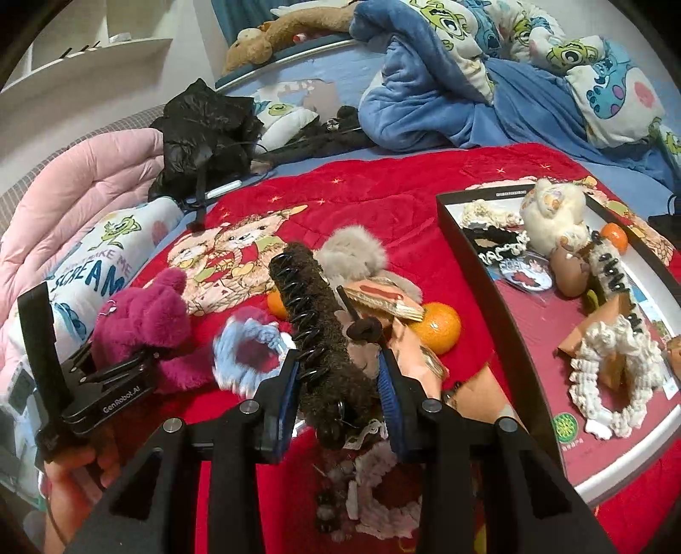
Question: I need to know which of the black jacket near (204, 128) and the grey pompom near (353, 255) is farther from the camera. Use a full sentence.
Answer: Of the black jacket near (204, 128) and the grey pompom near (353, 255), the one sitting further away is the black jacket.

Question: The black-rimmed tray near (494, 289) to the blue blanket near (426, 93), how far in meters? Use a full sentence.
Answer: In the real scene, the black-rimmed tray near (494, 289) and the blue blanket near (426, 93) are separated by 0.683 m, point to point.

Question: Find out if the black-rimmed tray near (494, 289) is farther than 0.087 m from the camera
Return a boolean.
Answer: True

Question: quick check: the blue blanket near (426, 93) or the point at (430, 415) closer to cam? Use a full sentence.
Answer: Weighing the blue blanket near (426, 93) against the point at (430, 415) for camera distance, the nearer is the point at (430, 415).

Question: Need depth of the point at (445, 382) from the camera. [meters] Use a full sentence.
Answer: From the lens, the point at (445, 382) is about 0.152 m away.

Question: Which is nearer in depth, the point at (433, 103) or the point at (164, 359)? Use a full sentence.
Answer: Out of the point at (433, 103) and the point at (164, 359), closest to the camera is the point at (164, 359).

